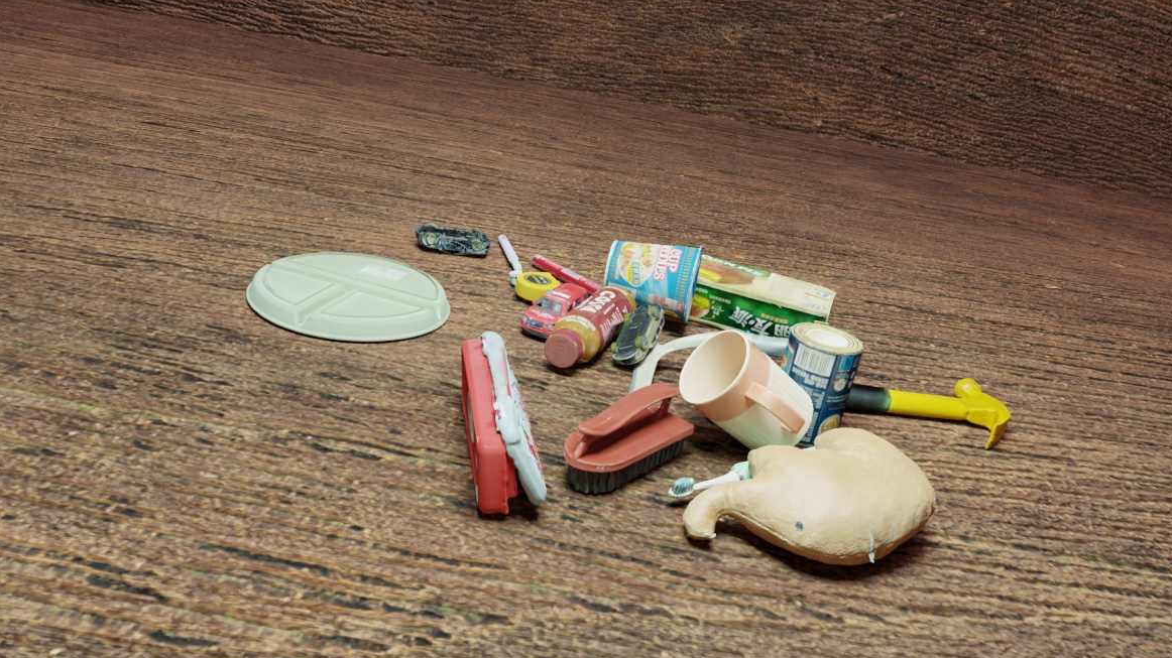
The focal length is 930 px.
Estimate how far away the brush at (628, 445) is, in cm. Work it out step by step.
Edges: (570, 484), (686, 420)
Physical size across the line of sight ≈ 11.9 cm
Size in the image = √((686 - 570)² + (484 - 420)²) = 132 px
Distance = focal length × physical size / size in the image = 930 × 11.9 / 132 = 83.8 cm
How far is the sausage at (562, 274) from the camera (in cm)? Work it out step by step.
Edges: (531, 258), (597, 291)
Physical size across the line of sight ≈ 10.1 cm
Size in the image = √((597 - 531)² + (291 - 258)²) = 74 px
Distance = focal length × physical size / size in the image = 930 × 10.1 / 74 = 126.9 cm
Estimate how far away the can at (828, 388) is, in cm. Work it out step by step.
Edges: (837, 328), (801, 443)
Physical size across the line of sight ≈ 12.4 cm
Size in the image = √((837 - 801)² + (443 - 328)²) = 121 px
Distance = focal length × physical size / size in the image = 930 × 12.4 / 121 = 95.3 cm
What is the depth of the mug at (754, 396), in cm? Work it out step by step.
Edges: (694, 349), (797, 443)
Physical size across the line of sight ≈ 13.2 cm
Size in the image = √((797 - 694)² + (443 - 349)²) = 139 px
Distance = focal length × physical size / size in the image = 930 × 13.2 / 139 = 88.3 cm
